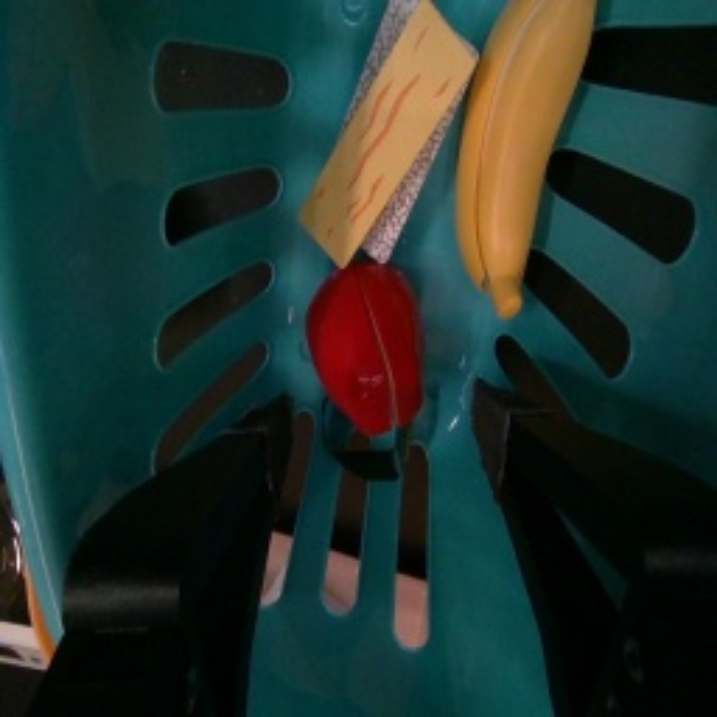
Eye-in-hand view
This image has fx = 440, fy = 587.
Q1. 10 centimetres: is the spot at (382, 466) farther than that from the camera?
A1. Yep.

